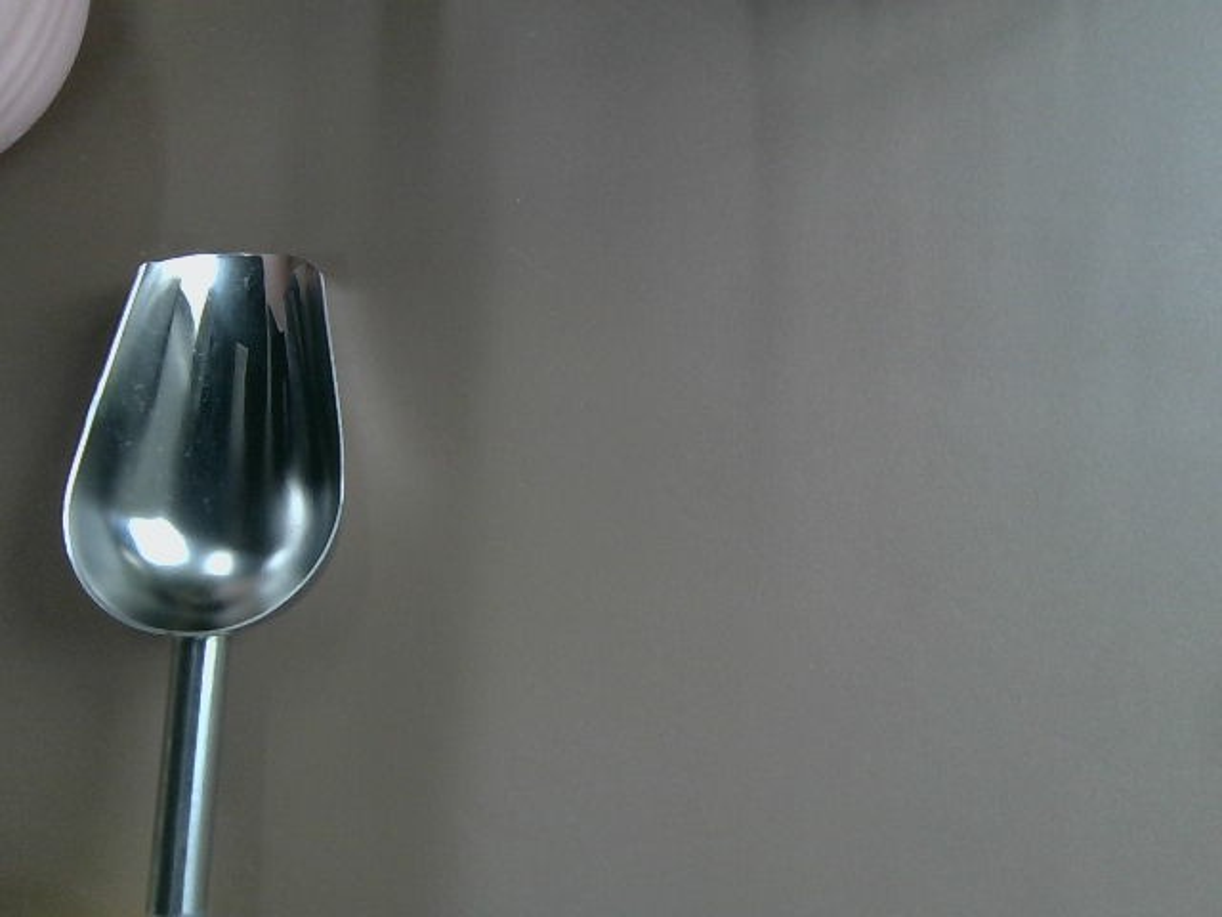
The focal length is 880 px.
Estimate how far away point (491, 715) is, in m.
0.35
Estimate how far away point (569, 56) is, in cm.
35.8
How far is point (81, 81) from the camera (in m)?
0.35
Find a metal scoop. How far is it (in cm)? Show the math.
Position in the image: (205, 482)
Opposite edges: (64, 540), (281, 603)
Size in the image = √((281 − 64)² + (603 − 540)²) = 226 px
Real size ≈ 7.7 cm
Distance from the camera = focal length × real size / size in the image = 880 × 7.7 / 226 = 30.0 cm
